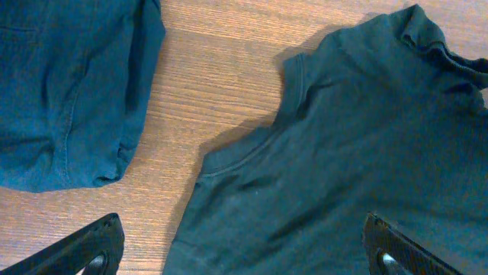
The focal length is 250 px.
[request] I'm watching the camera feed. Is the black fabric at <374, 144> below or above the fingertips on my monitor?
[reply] Above
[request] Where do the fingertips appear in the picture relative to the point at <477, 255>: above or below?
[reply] Above
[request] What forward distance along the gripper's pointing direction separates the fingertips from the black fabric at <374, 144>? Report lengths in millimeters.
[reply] Approx. 176 millimeters
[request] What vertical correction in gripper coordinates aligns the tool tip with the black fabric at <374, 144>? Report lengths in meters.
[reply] Down: 0.057 meters
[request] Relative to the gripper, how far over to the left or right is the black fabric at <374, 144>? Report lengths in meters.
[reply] Right: 0.146 meters
